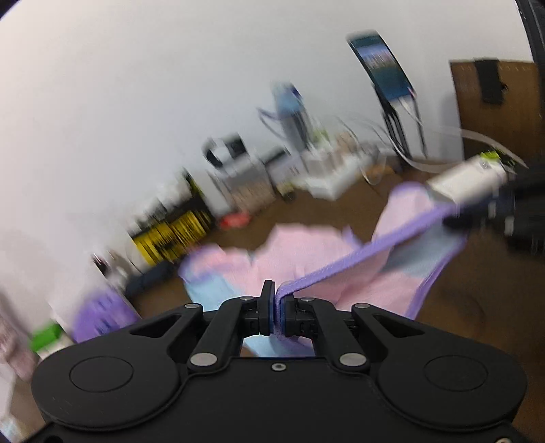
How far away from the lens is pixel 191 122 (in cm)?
56.3

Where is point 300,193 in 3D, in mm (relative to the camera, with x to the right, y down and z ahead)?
(46, -72, 578)

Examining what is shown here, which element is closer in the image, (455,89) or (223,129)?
(223,129)

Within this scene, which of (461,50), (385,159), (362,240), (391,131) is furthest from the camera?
(461,50)

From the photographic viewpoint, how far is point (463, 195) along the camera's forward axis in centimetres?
29.3

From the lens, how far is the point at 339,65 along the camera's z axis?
66.3cm

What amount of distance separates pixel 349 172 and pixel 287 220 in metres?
0.17

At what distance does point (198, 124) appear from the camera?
57.1 cm

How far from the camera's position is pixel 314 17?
57.7 centimetres

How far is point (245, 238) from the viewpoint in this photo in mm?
509

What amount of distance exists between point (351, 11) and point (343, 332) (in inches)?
37.55

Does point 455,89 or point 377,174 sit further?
point 455,89

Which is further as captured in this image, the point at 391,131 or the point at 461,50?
the point at 461,50

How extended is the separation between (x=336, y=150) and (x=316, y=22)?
0.47 metres

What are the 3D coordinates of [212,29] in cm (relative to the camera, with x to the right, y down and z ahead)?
(-17.5, -49.8, 49.0)

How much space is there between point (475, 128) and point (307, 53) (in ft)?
2.21

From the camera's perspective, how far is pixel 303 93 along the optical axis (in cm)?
65.4

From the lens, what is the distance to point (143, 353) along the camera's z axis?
57 millimetres

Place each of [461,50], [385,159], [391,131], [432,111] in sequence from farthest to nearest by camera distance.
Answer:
[432,111] → [461,50] → [385,159] → [391,131]

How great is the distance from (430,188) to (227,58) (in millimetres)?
555

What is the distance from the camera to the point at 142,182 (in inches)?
21.81

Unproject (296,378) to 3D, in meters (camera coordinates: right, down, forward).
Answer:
(0.004, 0.037, 0.054)

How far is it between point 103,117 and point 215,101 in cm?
28.6
